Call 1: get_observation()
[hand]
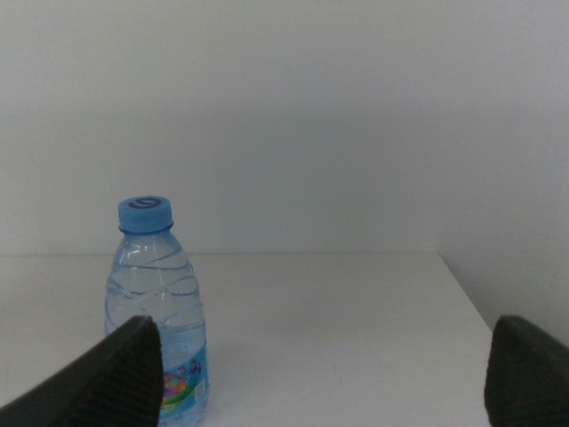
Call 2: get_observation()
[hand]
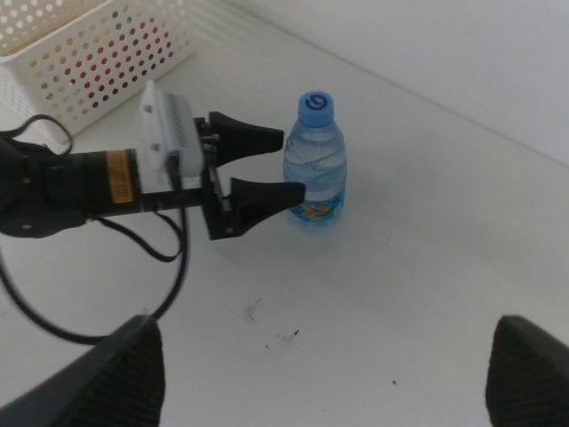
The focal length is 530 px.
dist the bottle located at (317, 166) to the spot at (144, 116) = 16.3 centimeters
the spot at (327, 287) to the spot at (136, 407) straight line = 44.0 centimeters
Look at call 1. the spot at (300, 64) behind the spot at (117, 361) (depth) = 47.8 centimeters
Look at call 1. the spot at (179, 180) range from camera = 61.6 centimeters
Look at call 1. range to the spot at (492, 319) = 69.5 centimeters
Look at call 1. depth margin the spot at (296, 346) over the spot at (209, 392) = 8.3 centimeters
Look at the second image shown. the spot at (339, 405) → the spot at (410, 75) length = 42.5 centimeters
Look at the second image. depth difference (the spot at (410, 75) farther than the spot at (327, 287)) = 15.2 centimeters
